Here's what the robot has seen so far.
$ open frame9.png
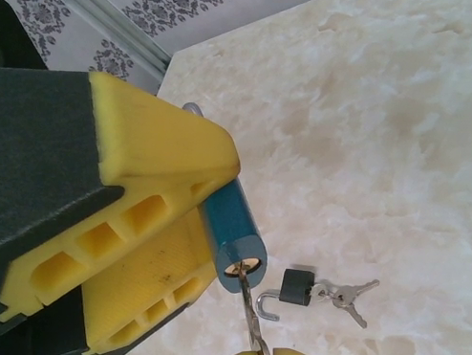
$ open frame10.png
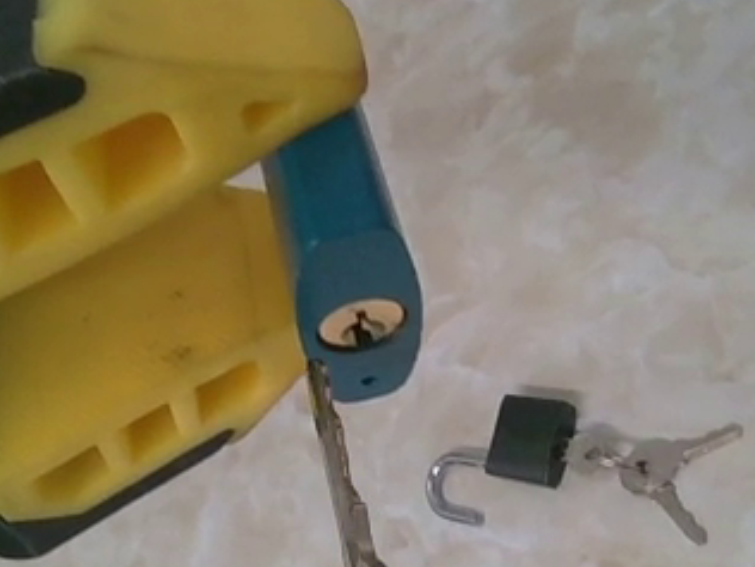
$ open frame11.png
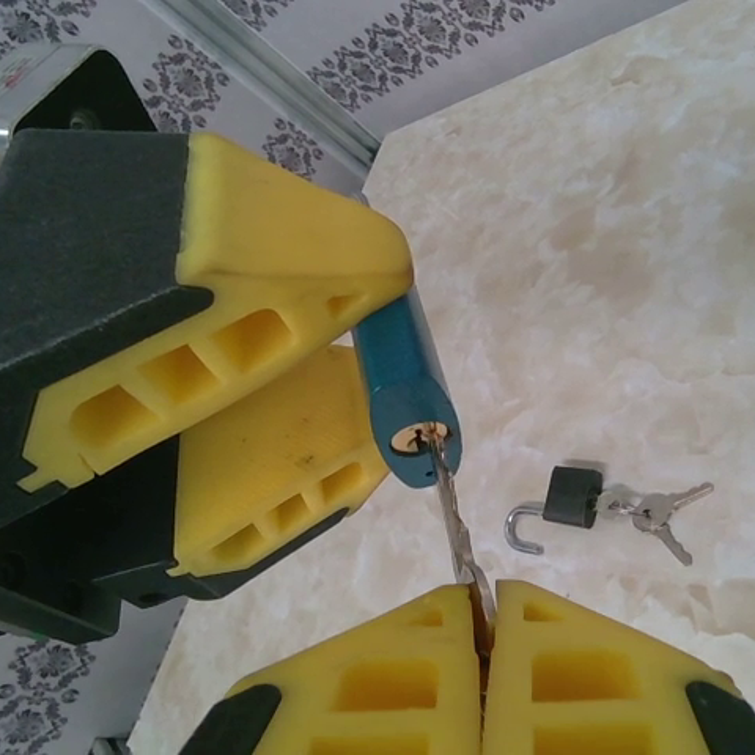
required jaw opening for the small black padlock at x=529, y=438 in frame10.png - 0.028 m
